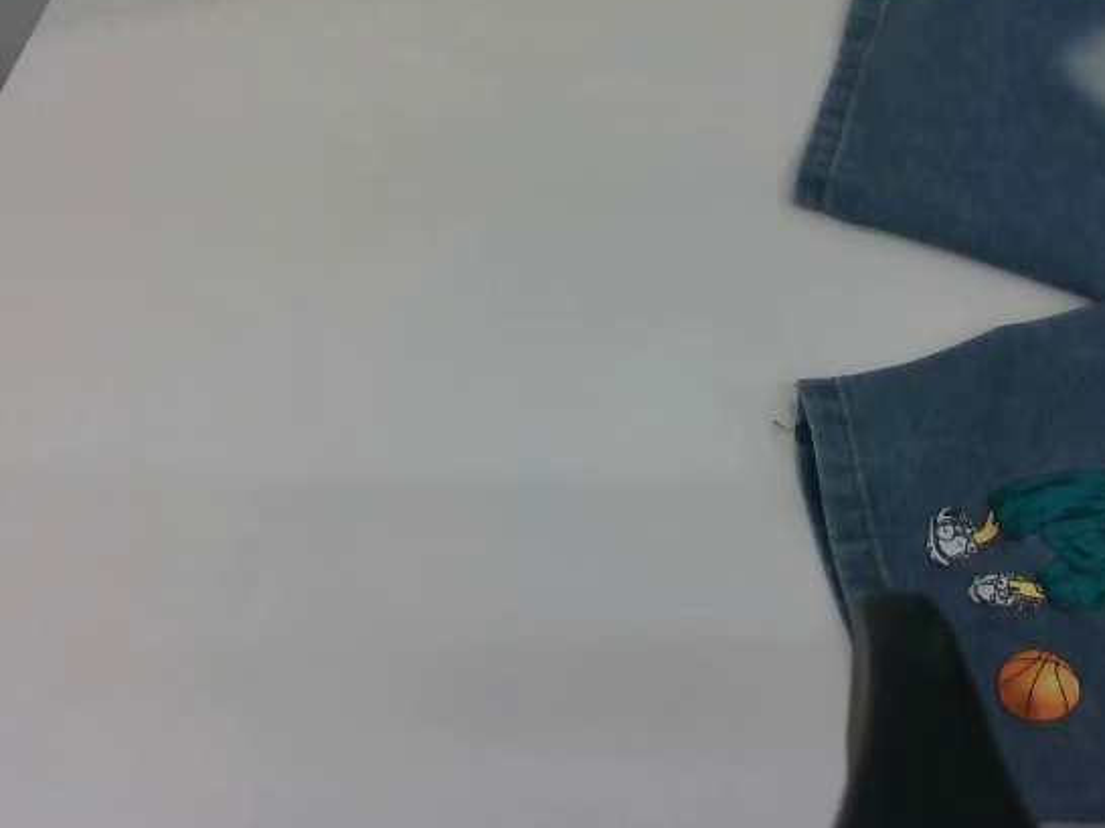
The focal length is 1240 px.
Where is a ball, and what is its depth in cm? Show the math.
Location: (1043, 685)
Edges: (998, 685), (1079, 685)
Size in pixels = 1079 - 998 = 81 px
Real size ≈ 2.8 cm
Depth = focal length * real size / size in pixels = 1240 * 2.8 / 81 = 42.9 cm
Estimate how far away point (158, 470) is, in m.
0.508
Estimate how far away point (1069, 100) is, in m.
0.635
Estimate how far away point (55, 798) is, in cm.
43.0
